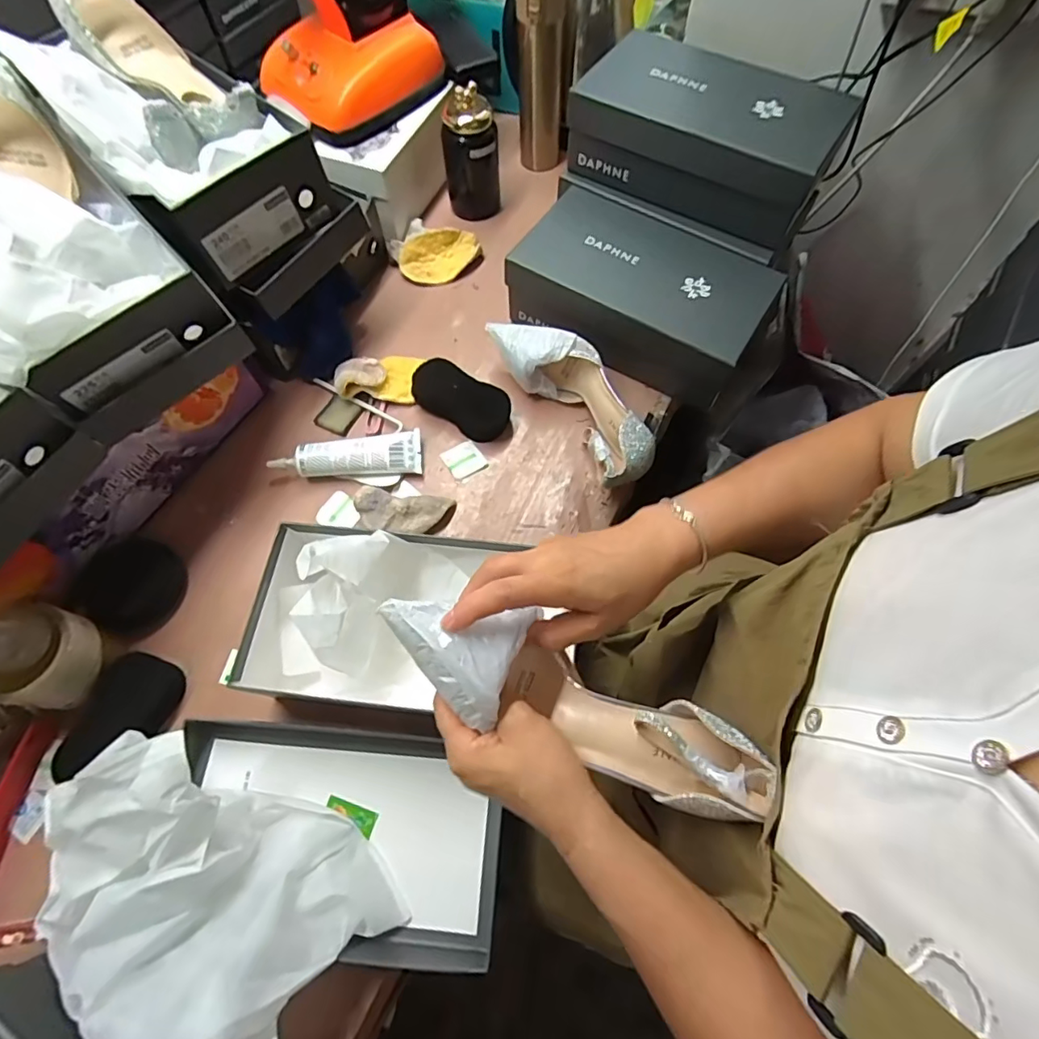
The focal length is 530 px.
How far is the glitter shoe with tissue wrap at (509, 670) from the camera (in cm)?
34.1
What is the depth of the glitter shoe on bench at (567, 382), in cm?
63.1
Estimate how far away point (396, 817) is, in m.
0.456
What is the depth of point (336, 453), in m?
0.618
